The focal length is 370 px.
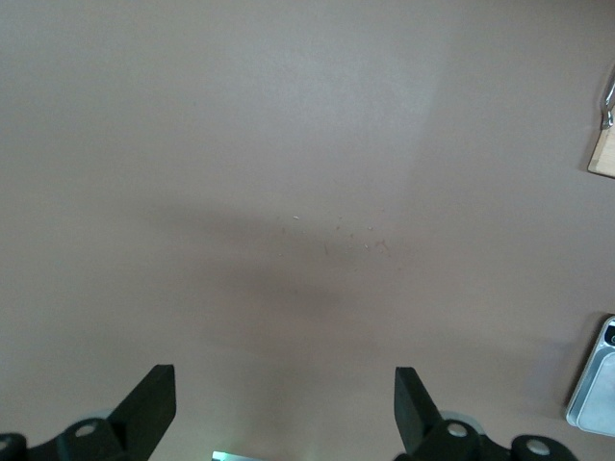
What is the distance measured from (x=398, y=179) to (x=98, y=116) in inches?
16.91

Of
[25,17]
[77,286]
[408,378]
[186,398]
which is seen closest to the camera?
[408,378]

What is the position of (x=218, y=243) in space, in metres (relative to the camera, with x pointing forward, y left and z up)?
(0.556, 0.132, -0.020)

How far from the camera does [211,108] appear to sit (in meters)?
0.514

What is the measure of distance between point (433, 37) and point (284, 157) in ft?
0.843

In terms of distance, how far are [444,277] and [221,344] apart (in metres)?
0.364

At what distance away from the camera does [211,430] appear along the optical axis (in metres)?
0.625

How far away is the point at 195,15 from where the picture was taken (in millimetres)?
489

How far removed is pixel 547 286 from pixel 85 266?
2.338 ft

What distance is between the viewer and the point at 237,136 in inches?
20.58

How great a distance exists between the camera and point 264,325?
58.5 cm

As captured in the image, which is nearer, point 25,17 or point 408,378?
point 408,378

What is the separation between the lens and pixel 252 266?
0.564m

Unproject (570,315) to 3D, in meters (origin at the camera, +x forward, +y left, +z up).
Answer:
(0.589, -0.422, -0.136)

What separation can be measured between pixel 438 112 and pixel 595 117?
0.226 m

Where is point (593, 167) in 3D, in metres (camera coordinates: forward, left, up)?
(0.535, -0.415, 0.091)

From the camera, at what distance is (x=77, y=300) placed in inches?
22.53

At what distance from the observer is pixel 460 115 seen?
52.0 centimetres

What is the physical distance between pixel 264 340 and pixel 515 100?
1.676 feet

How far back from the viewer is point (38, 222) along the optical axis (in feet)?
1.789

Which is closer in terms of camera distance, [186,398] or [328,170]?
[328,170]

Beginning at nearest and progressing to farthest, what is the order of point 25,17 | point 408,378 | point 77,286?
1. point 408,378
2. point 25,17
3. point 77,286

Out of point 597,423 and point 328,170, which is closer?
point 328,170
